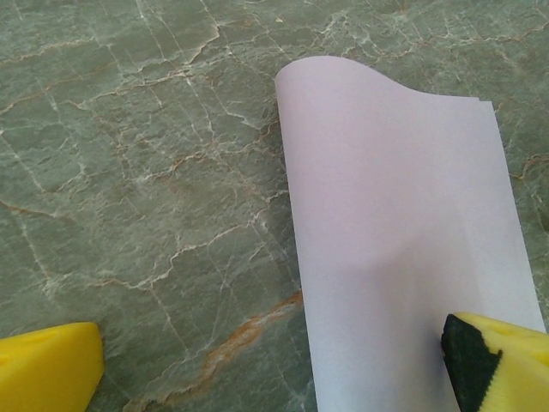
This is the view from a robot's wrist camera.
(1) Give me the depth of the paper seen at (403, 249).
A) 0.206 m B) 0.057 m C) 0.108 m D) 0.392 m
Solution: C) 0.108 m
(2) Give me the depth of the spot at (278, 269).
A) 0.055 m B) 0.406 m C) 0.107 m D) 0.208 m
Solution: C) 0.107 m
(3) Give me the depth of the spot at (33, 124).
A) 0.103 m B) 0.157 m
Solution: A) 0.103 m
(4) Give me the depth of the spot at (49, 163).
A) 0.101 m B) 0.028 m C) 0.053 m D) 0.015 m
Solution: A) 0.101 m
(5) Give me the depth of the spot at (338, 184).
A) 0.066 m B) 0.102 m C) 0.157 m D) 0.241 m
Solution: B) 0.102 m
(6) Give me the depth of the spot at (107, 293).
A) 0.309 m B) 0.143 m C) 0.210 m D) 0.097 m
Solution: D) 0.097 m
